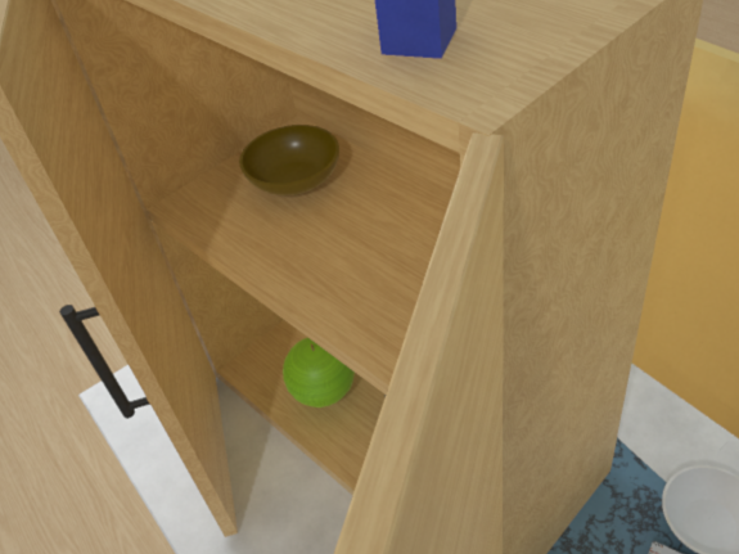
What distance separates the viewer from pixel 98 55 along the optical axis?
644 mm

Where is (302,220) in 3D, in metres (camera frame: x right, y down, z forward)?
(-0.065, -0.055, 0.716)

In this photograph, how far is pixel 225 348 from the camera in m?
0.943

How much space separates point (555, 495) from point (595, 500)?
0.438ft

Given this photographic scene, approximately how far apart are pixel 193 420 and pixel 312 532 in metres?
0.189

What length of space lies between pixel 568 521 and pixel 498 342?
1.478ft

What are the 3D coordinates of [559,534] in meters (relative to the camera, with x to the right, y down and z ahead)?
(0.195, 0.262, 0.762)

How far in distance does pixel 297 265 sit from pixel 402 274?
0.098 meters

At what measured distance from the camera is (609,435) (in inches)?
28.90

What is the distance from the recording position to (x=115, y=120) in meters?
0.684

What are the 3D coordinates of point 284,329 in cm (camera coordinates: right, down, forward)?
(-11.2, 6.9, 98.7)

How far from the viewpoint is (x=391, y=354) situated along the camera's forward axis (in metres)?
0.590

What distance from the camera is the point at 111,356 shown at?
6.195ft

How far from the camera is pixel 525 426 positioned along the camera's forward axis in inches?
20.84

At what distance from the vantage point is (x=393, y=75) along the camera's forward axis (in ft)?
1.190

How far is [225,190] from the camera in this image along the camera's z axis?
763mm
